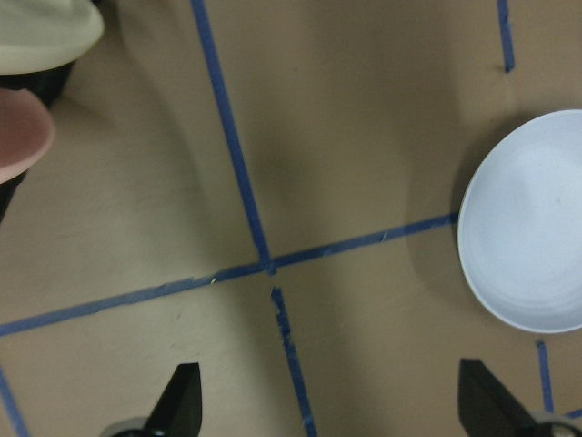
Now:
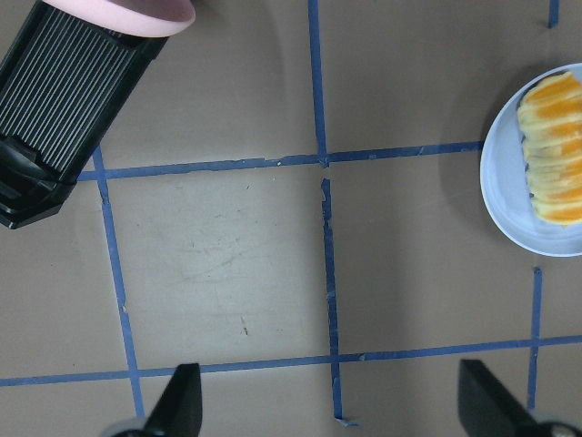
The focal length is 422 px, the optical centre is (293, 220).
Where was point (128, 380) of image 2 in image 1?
out of view
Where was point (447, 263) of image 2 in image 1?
[437, 357]
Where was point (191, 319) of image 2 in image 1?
out of view
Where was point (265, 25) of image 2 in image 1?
[164, 118]
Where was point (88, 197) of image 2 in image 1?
out of view
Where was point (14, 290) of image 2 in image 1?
out of view
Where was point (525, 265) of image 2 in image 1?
[525, 340]
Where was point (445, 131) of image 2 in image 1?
[409, 208]
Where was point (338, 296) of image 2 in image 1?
[317, 420]
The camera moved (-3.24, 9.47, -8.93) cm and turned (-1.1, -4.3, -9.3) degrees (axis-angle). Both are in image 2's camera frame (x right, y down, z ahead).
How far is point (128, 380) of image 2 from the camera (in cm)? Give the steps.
In image 1: out of view, so can't triangulate
Depth by eye ≈ 49.9 cm
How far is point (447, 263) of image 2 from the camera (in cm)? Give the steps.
In image 1: (437, 357)
Lens distortion: small
Corrected for the turn = (437, 357) rotated by (1.1, 4.3, 9.3) degrees = (448, 376)
Disparity in y = 376 − 263 = 113 px
Pixels from centre = 376 − 220 = 156 px
Depth = (focal length × move down − pixels from centre × move ahead) ÷ disparity = (422 × 9.47 − 156 × (-8.93)) ÷ 113 = (3996.34 − (-1393.08)) ÷ 113 = 5389.42 ÷ 113 = 47.7 cm
